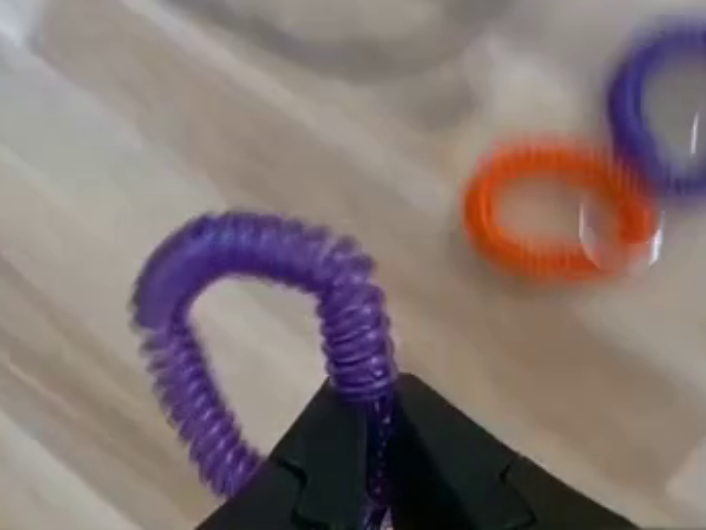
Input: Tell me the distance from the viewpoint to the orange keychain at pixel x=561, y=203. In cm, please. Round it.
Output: It's 22 cm away.
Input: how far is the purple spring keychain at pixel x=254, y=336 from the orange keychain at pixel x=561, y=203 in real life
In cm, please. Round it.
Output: Best guess: 12 cm.
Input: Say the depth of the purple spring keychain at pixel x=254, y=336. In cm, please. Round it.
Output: Depth: 24 cm.
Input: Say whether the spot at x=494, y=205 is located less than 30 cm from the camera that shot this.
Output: Yes.
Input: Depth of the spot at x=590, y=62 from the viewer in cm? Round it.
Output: Depth: 22 cm.
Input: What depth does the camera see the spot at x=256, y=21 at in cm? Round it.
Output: About 24 cm.
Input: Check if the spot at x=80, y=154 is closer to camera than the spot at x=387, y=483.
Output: No.
